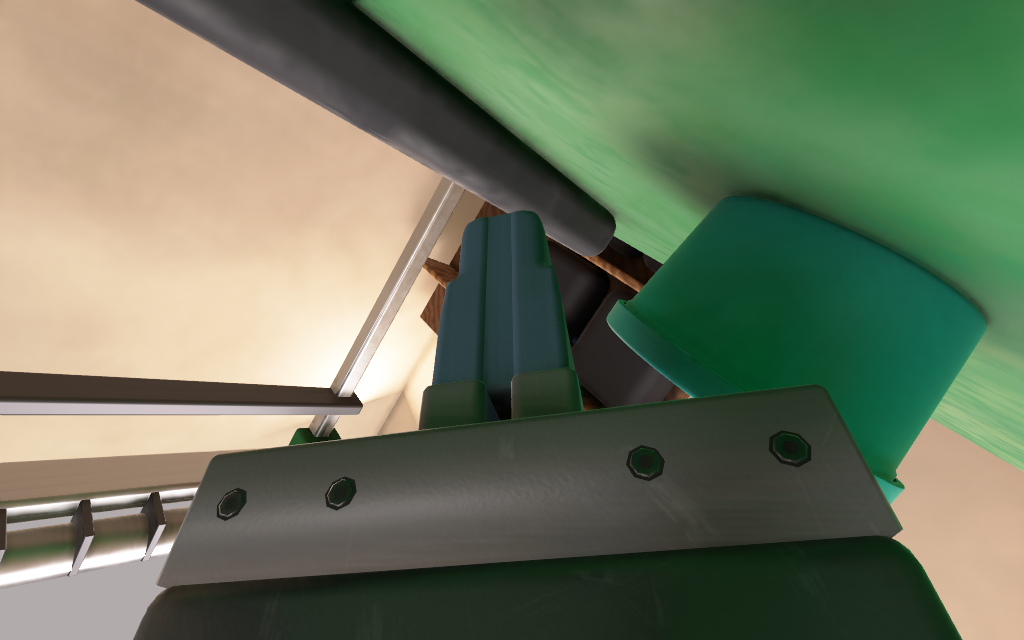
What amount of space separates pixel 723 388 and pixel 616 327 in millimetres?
42

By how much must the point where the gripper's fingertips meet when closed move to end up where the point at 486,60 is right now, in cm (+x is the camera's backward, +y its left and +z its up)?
(-4.6, 1.1, 8.4)

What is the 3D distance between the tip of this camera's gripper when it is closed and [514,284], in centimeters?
3.4

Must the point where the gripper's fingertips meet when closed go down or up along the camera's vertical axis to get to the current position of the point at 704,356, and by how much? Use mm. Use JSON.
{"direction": "down", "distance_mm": 25}

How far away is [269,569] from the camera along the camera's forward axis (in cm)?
6.2

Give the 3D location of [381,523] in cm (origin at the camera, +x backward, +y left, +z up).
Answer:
(-6.3, 1.8, -2.8)

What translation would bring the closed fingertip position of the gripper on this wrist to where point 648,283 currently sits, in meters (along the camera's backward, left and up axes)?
(-0.035, -0.048, -0.002)

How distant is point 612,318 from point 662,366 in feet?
0.110

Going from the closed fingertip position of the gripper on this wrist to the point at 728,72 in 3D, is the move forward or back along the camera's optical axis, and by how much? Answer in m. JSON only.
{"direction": "back", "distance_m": 0.047}

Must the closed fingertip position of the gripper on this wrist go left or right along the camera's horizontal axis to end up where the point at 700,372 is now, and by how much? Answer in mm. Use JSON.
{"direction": "right", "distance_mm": 50}

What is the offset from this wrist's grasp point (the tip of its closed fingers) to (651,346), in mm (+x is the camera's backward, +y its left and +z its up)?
(-6, -40, -22)

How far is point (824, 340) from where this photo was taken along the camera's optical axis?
0.118 m

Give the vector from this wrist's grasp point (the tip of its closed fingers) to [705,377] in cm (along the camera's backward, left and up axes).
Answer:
(0.7, -5.1, -3.0)

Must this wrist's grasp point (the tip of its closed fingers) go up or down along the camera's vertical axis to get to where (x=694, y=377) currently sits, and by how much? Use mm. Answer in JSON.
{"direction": "down", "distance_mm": 30}

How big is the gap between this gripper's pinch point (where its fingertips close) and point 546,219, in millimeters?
256

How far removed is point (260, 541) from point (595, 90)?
5.30 inches

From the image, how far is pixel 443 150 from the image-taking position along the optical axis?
280 mm

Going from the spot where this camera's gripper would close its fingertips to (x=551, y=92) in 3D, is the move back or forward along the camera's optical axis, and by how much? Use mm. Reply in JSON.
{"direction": "forward", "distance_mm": 35}

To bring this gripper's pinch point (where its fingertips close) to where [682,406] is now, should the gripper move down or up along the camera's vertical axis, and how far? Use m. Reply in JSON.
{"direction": "down", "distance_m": 0.027}

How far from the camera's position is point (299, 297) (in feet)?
6.372
